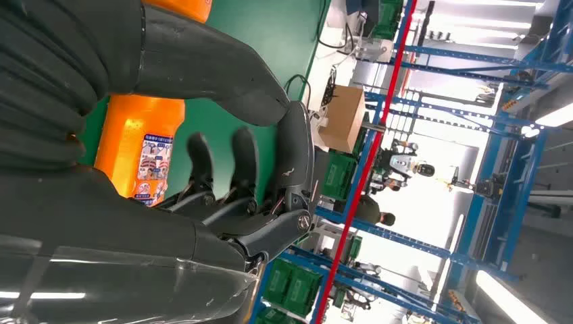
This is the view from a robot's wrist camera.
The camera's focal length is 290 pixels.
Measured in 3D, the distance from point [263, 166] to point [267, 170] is 3.8 centimetres.
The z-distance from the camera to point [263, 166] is 77.8 centimetres.
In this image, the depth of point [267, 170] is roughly 81.3 centimetres.
